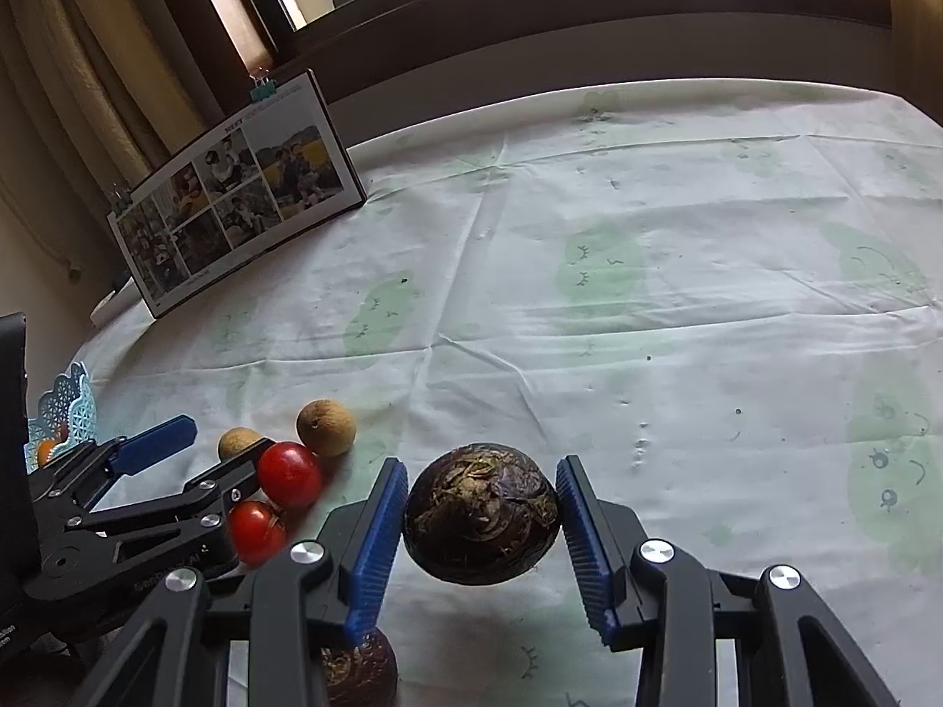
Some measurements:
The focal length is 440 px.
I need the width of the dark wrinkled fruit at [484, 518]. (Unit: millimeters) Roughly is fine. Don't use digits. thirty-nine millimetres
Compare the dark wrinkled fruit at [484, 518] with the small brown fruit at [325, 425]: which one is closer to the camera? the dark wrinkled fruit
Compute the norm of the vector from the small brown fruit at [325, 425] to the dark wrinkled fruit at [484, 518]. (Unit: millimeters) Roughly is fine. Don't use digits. one hundred millimetres
